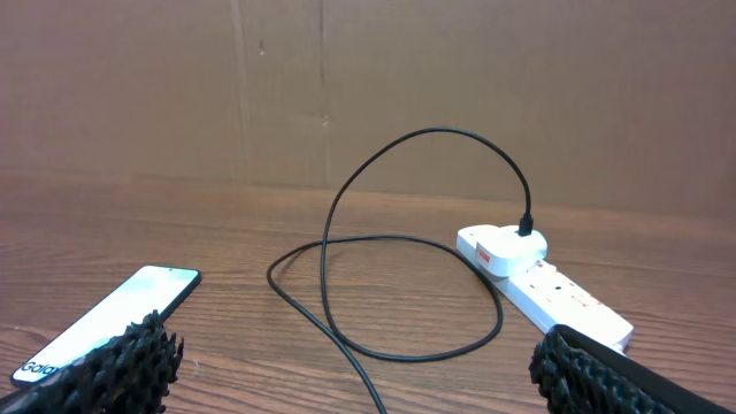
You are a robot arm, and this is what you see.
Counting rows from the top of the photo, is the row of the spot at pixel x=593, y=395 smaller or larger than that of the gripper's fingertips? Larger
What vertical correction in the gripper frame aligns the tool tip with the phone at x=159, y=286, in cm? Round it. Down 17 cm
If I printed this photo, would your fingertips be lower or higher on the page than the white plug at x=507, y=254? Lower
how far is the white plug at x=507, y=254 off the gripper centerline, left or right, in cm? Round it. Right 14 cm
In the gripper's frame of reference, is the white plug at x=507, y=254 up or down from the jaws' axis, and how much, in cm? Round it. Down 13 cm
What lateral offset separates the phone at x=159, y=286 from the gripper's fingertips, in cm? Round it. Left 22 cm
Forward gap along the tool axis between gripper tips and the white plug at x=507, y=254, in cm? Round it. 25 cm
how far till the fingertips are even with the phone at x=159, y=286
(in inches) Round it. 10 in
